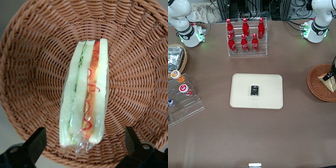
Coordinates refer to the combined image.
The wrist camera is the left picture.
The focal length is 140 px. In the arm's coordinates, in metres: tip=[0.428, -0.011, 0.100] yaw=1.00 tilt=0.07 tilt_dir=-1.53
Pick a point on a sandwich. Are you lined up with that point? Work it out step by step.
Sandwich: pixel (84, 105)
Going straight down, the gripper lands at: (93, 129)
Gap right in the picture ~ -0.008 m
Gap up in the picture ~ 0.033 m
Picture right, in the arm's axes = (cos(yaw), sin(yaw)) = (cos(1.00), sin(1.00)) = (0.540, 0.841)
Picture up, in the arm's axes = (-sin(yaw), cos(yaw)) = (-0.841, 0.540)
Move = gap right * picture right + gap up * picture up = -0.008 * (0.540, 0.841) + 0.033 * (-0.841, 0.540) = (-0.032, 0.011) m
New position = tip + move = (0.428, -0.011) + (-0.032, 0.011) = (0.396, 0.000) m
Distance to move = sqrt((-0.032)**2 + 0.011**2) = 0.034 m
Lined up (within 0.02 m)? 0.034 >= 0.02, so no
